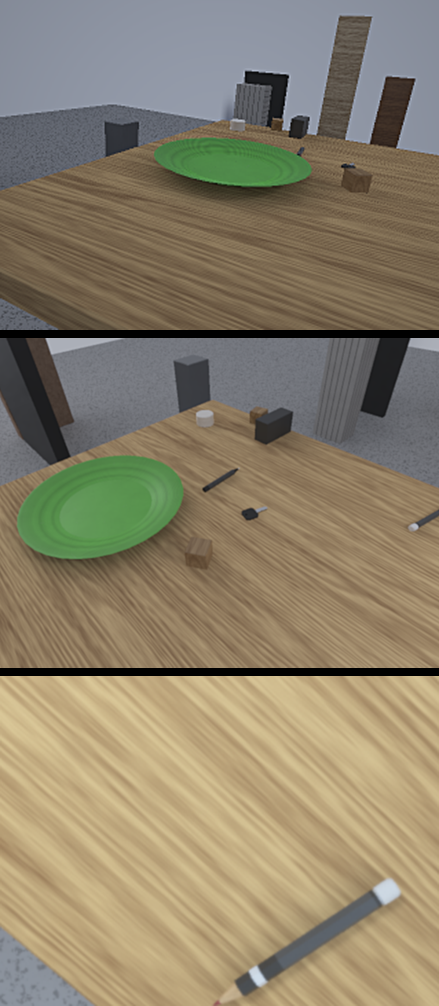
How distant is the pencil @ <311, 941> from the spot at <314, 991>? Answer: I'd say 0.027 metres.
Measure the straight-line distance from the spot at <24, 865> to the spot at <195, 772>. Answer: The distance is about 0.087 metres.
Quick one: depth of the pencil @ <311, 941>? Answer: I'd estimate 0.281 metres.
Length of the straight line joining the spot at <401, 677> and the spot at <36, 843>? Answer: Somewhere around 0.177 metres.
